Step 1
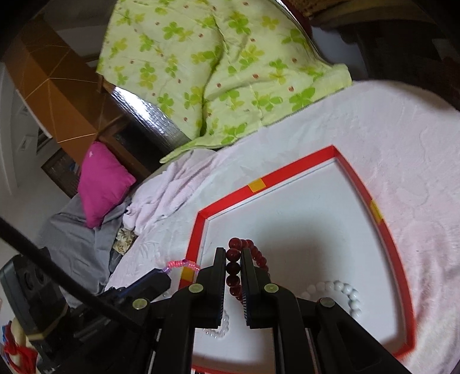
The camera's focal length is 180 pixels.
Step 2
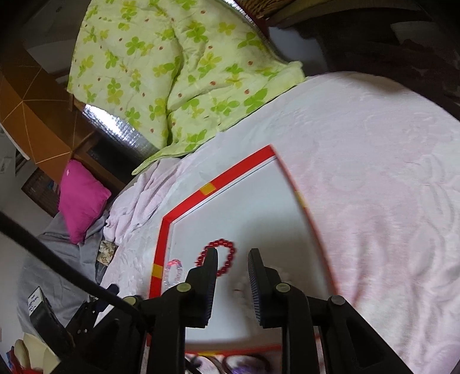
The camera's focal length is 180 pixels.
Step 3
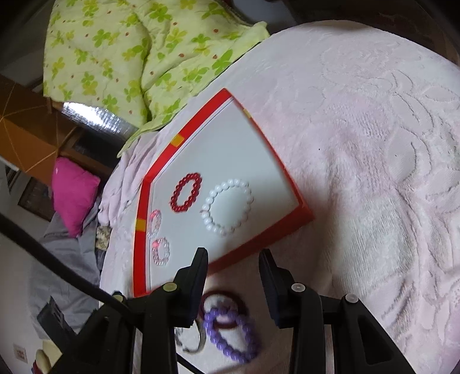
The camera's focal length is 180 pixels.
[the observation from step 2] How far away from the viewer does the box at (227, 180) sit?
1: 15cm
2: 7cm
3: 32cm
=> 3
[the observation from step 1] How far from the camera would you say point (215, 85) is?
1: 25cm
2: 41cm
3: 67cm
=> 3
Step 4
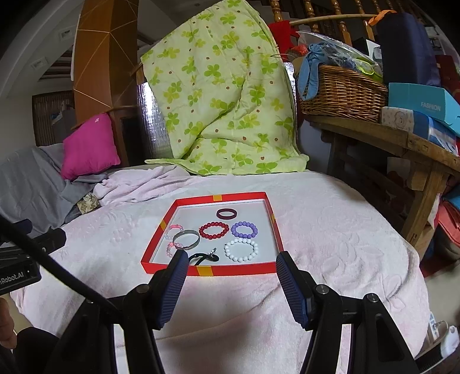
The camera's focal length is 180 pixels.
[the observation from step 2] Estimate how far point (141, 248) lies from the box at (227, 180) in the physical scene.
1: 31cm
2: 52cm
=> 1
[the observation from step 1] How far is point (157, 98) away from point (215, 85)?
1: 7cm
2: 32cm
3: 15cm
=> 2
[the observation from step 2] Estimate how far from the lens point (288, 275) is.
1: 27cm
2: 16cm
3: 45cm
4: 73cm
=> 2
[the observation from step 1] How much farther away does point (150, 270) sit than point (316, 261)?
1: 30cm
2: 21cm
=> 2
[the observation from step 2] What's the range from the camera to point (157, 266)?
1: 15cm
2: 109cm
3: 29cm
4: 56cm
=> 3
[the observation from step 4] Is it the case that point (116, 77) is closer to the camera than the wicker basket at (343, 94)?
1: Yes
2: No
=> 2
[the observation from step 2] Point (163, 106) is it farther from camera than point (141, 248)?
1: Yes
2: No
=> 1
